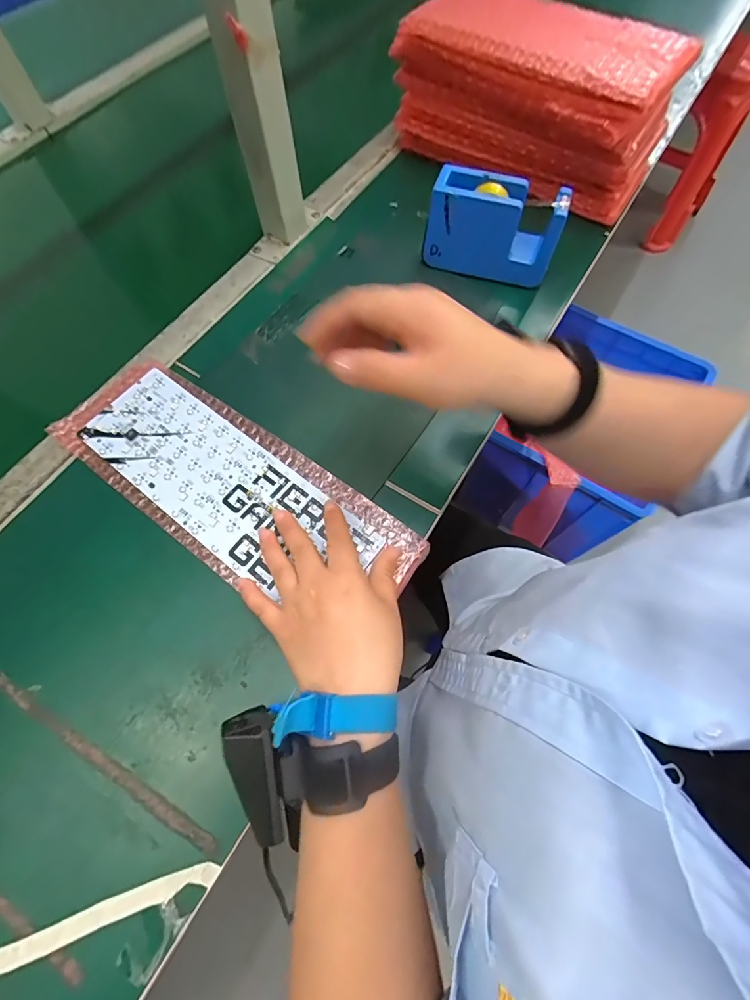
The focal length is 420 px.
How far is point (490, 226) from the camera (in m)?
0.410
